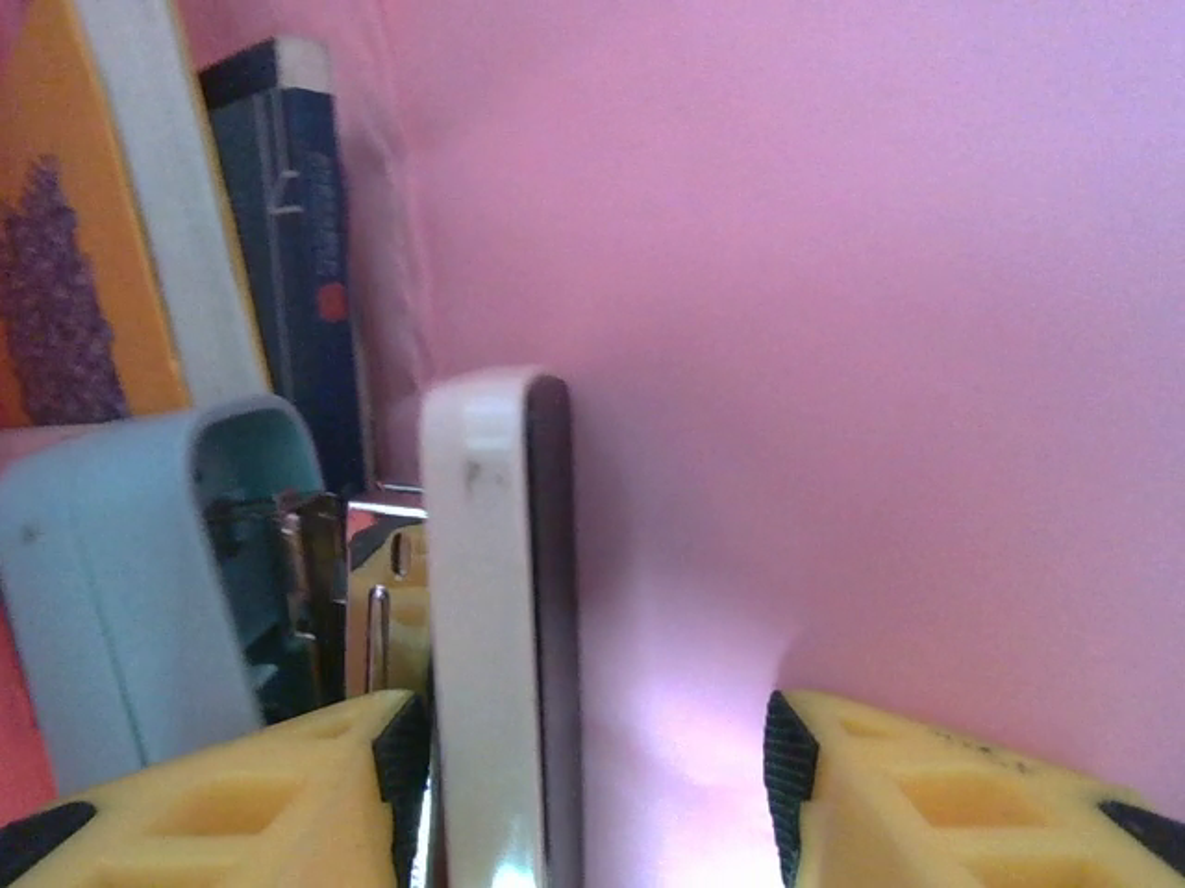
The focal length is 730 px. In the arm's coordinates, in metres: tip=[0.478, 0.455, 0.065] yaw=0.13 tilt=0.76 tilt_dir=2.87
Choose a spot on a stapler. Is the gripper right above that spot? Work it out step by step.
Stapler: at (484, 611)
Where the gripper would land: (597, 726)
Gap right in the image: about -0.002 m
Gap up in the image: about 0.019 m
Image right, in the arm's axes = (cos(yaw), sin(yaw)) = (cos(0.13), sin(0.13)) = (0.992, 0.130)
Image up, in the arm's axes = (-sin(yaw), cos(yaw)) = (-0.130, 0.992)
Move = gap right * image right + gap up * image up = -0.002 * (0.992, 0.130) + 0.019 * (-0.130, 0.992) = (-0.004, 0.019) m
Target = tip + move = (0.478, 0.455) + (-0.004, 0.019) = (0.474, 0.474) m
Length of the move = sqrt((-0.004)^2 + 0.019^2) = 0.019 m
Lined up (within 0.02 m)? 0.019 < 0.02, so yes
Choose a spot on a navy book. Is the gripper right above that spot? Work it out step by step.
Navy book: at (297, 222)
Where the gripper would land: (597, 726)
Gap right in the image: about -0.062 m
Gap up in the image: about 0.068 m
Image right, in the arm's axes = (cos(yaw), sin(yaw)) = (cos(0.13), sin(0.13)) = (0.992, 0.130)
Image up, in the arm's axes = (-sin(yaw), cos(yaw)) = (-0.130, 0.992)
Move = gap right * image right + gap up * image up = -0.062 * (0.992, 0.130) + 0.068 * (-0.130, 0.992) = (-0.070, 0.059) m
Target = tip + move = (0.478, 0.455) + (-0.070, 0.059) = (0.408, 0.514) m
Length of the move = sqrt((-0.070)^2 + 0.059^2) = 0.092 m
Lined up (within 0.02 m)? 0.092 >= 0.02, so no
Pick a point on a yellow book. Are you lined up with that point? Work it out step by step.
Yellow book: at (74, 222)
Where the gripper would land: (597, 726)
Gap right in the image: about -0.112 m
Gap up in the image: about 0.070 m
Image right, in the arm's axes = (cos(yaw), sin(yaw)) = (cos(0.13), sin(0.13)) = (0.992, 0.130)
Image up, in the arm's axes = (-sin(yaw), cos(yaw)) = (-0.130, 0.992)
Move = gap right * image right + gap up * image up = -0.112 * (0.992, 0.130) + 0.070 * (-0.130, 0.992) = (-0.120, 0.055) m
Target = tip + move = (0.478, 0.455) + (-0.120, 0.055) = (0.358, 0.510) m
Length of the move = sqrt((-0.120)^2 + 0.055^2) = 0.132 m
Lined up (within 0.02 m)? 0.132 >= 0.02, so no
